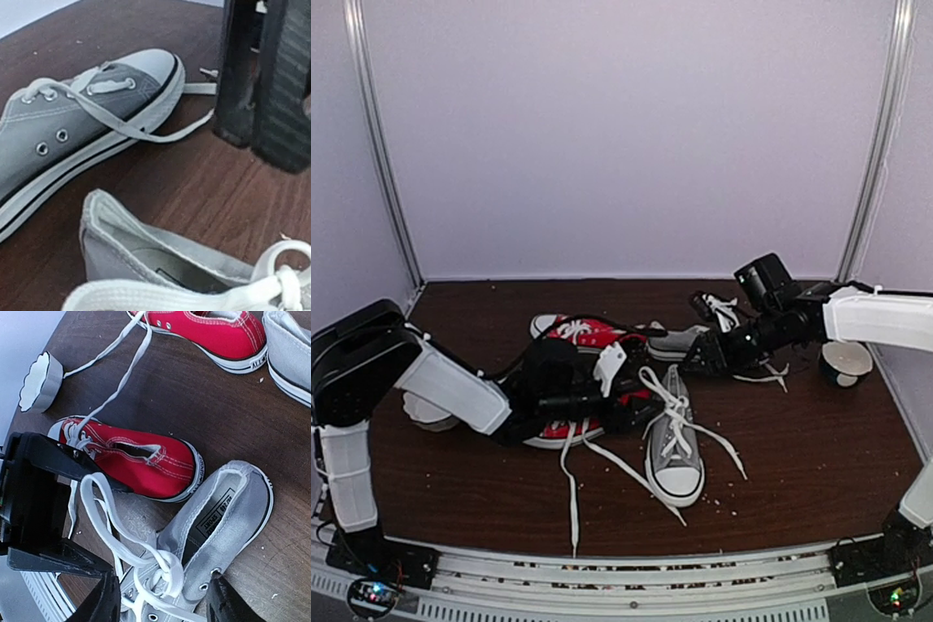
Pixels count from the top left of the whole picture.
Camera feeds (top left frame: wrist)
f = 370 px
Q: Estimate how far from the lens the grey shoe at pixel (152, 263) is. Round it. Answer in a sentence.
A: It's 15 centimetres away.
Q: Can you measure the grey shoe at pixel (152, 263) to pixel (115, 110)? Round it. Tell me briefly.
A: About 15 centimetres, straight-line.
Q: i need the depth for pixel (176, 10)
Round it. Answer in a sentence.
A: It's roughly 55 centimetres from the lens.
